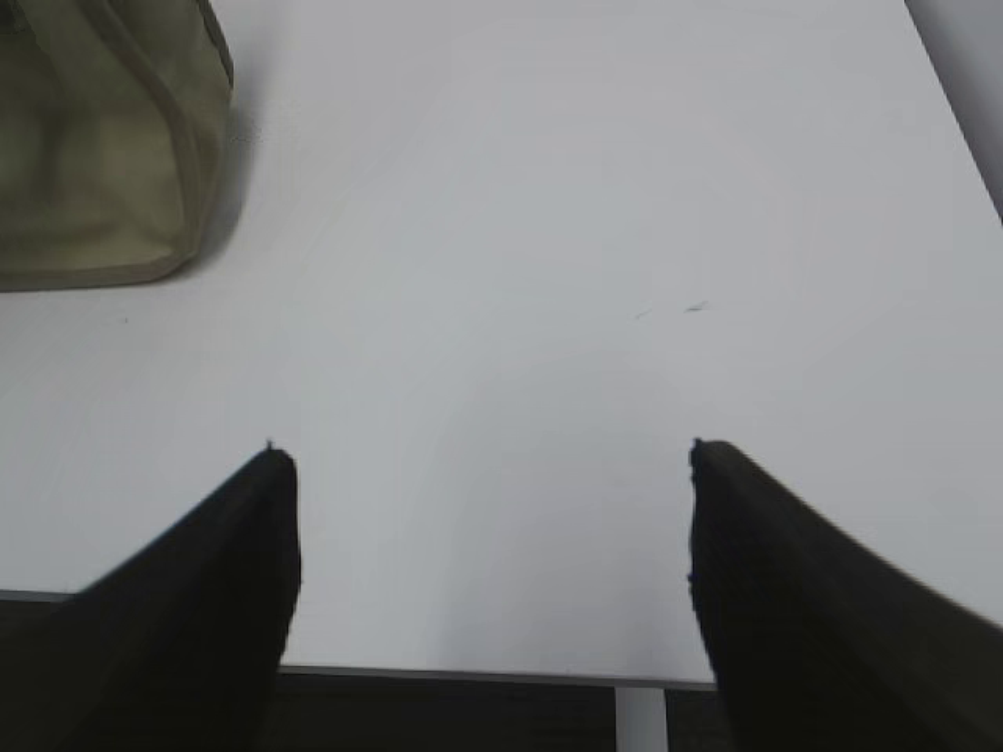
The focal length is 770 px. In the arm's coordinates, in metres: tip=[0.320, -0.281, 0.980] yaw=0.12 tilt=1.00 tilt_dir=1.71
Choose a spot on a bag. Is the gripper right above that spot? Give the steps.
Bag: at (116, 86)
Where the gripper would land: (502, 709)
Error right in the picture ≈ -0.172 m
Error up in the picture ≈ 0.247 m
Picture right, in the arm's axes = (cos(yaw), sin(yaw)) = (cos(0.12), sin(0.12)) = (0.993, 0.120)
Picture up, in the arm's axes = (-sin(yaw), cos(yaw)) = (-0.120, 0.993)
Move = error right · picture right + error up · picture up = -0.172 · (0.993, 0.120) + 0.247 · (-0.120, 0.993) = (-0.200, 0.225) m
New position = tip + move = (0.320, -0.281) + (-0.200, 0.225) = (0.120, -0.056) m
Distance to move = √((-0.200)² + 0.225²) = 0.301 m
Lined up (within 0.02 m)? 0.301 ≥ 0.02, so no
